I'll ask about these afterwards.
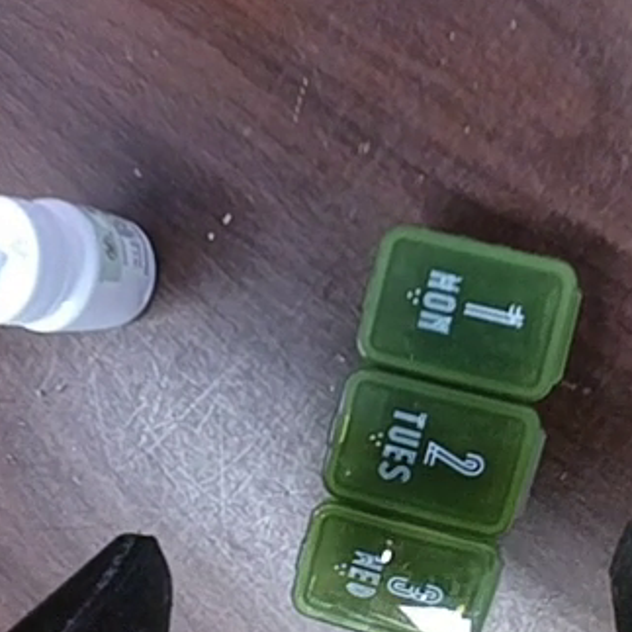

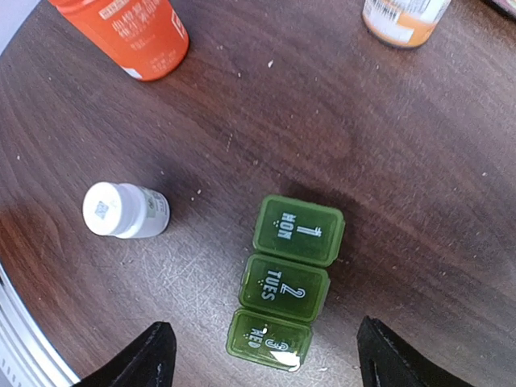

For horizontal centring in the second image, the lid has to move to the right.
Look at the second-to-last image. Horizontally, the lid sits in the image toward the left.
